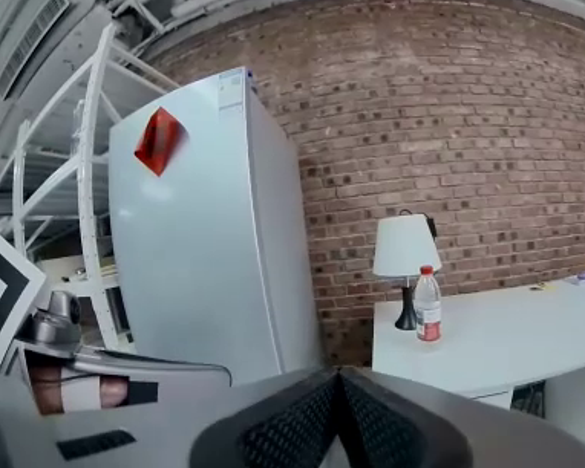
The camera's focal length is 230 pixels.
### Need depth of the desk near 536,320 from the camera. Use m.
Approx. 0.425 meters.

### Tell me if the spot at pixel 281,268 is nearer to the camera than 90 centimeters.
Yes.

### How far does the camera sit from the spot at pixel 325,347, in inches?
Approx. 42.7 inches.

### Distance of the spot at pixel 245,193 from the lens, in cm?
Approx. 52.0 centimeters.

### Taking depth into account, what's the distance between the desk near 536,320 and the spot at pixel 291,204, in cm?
Approx. 91.2 centimeters.

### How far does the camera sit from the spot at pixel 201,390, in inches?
Approx. 5.2 inches.

